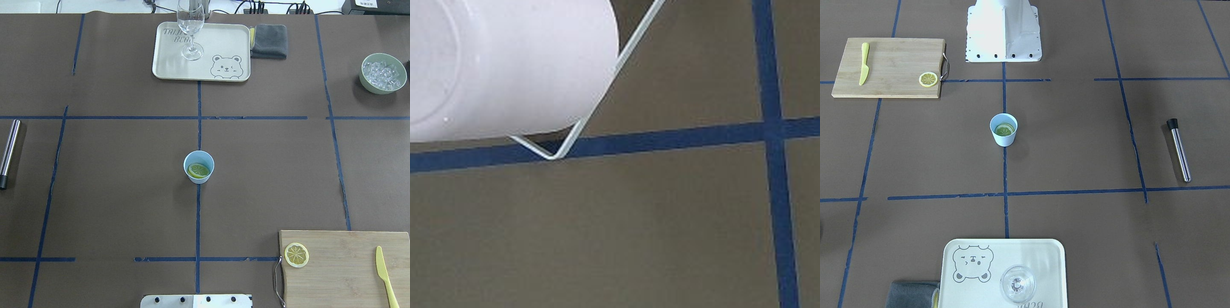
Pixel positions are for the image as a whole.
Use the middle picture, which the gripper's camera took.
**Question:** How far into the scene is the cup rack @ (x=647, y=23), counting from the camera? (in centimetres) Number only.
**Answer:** 36.9

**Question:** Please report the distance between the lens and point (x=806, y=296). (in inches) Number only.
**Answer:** 14.2

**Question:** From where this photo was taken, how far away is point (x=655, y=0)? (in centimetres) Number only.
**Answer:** 36.3

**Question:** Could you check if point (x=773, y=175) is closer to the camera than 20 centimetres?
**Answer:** no

